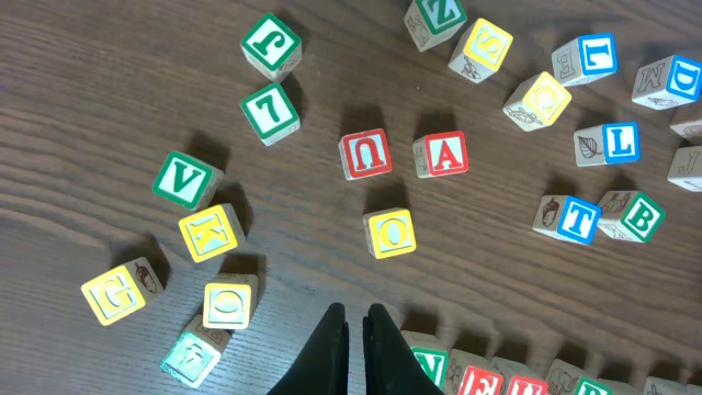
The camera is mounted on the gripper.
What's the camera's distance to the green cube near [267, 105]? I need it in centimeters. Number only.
23.6

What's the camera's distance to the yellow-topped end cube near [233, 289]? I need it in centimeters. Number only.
23.4

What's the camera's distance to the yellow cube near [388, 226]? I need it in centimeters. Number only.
24.7

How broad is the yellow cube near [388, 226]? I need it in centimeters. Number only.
3.3

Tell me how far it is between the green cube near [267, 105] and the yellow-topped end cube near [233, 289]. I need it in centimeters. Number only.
12.3

